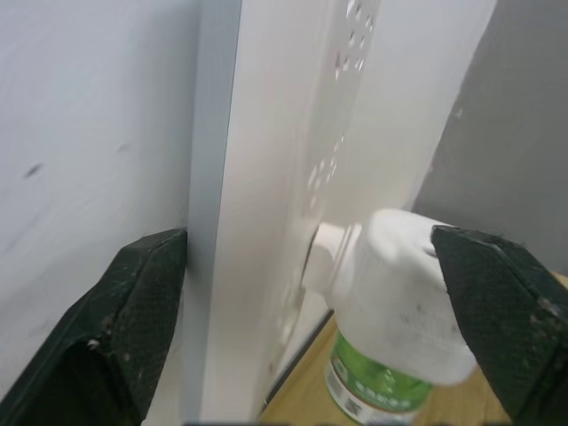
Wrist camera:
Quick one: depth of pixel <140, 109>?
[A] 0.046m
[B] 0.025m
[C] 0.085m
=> C
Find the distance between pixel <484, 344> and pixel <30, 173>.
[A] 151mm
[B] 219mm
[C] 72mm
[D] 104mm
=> D
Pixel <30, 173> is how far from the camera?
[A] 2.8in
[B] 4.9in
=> A
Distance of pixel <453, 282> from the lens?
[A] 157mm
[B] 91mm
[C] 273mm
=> B
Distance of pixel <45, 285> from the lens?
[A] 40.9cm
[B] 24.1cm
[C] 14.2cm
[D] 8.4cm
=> D
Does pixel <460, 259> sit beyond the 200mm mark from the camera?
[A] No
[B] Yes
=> A
